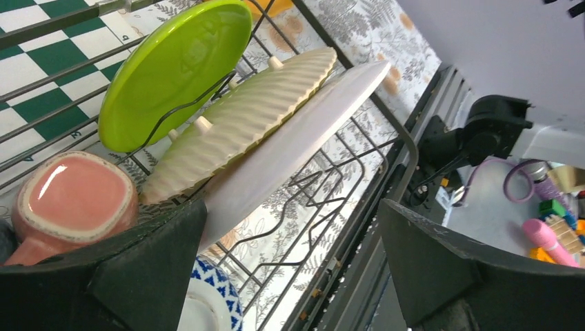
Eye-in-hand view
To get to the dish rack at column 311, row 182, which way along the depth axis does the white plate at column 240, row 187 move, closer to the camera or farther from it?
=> Farther
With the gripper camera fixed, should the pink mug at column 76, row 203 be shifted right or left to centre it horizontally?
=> Right
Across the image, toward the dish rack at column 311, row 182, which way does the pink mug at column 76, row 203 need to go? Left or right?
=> Right
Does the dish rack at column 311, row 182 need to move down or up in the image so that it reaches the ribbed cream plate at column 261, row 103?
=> Up
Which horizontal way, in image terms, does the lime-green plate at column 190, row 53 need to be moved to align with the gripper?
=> Right
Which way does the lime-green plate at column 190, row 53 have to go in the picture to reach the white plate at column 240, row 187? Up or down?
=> Down
